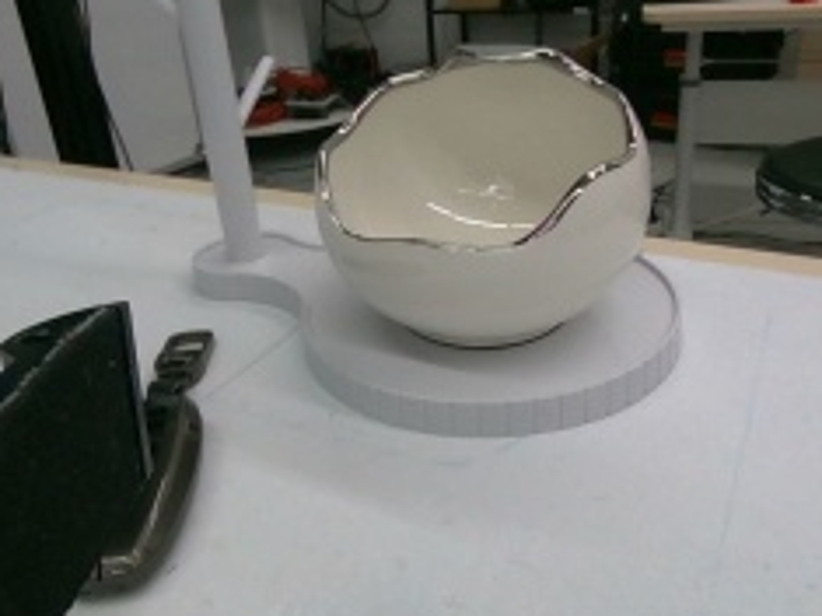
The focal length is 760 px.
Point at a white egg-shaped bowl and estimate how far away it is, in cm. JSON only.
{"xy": [480, 180], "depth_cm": 35.9}
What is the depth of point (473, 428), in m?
0.278
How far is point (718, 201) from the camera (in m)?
2.203
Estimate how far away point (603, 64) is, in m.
2.721
